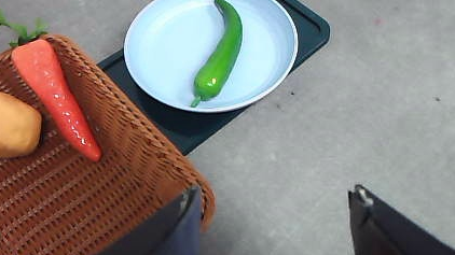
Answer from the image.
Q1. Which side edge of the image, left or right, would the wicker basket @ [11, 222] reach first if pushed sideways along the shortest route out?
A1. Left.

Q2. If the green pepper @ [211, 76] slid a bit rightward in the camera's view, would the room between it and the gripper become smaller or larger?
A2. Smaller.

